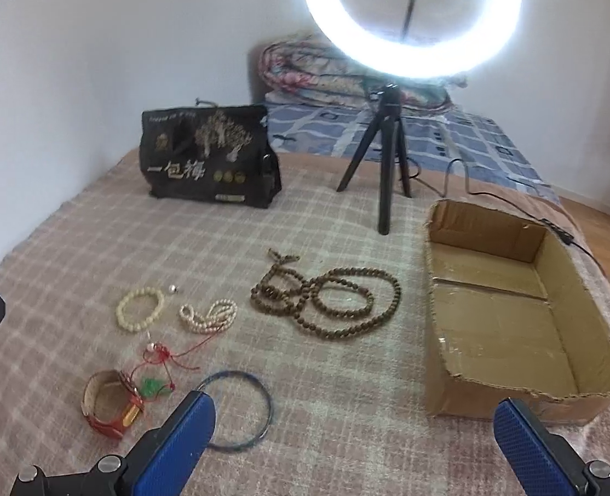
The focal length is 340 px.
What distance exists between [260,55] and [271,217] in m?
1.06

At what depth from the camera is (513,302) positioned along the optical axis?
317 millimetres

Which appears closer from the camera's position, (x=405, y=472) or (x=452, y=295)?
(x=405, y=472)

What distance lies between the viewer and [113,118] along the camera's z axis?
0.63m

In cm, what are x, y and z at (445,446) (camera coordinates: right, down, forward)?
(10.1, 14.5, 20.0)

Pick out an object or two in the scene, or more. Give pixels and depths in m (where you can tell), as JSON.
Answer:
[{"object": "tripod", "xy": [390, 157], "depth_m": 0.432}, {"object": "bangle", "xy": [240, 411]}, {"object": "long brown bead necklace", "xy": [327, 295]}, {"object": "empty cardboard box", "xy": [513, 310], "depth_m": 0.308}]

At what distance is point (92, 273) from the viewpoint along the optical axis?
37.1 centimetres

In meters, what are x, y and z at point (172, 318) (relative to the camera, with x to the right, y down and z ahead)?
(-0.134, 0.065, 0.314)

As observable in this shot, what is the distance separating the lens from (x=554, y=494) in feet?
0.15

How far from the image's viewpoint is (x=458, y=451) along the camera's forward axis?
0.20 metres

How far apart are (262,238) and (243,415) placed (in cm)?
23.9

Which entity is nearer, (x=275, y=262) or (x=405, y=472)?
(x=405, y=472)

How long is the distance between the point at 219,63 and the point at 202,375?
3.375 ft

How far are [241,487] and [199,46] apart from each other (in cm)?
104.3

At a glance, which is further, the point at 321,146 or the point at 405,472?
the point at 321,146

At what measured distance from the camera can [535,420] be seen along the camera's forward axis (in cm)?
7.0

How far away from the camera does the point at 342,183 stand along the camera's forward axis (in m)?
0.55

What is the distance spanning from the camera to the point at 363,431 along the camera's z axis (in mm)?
217
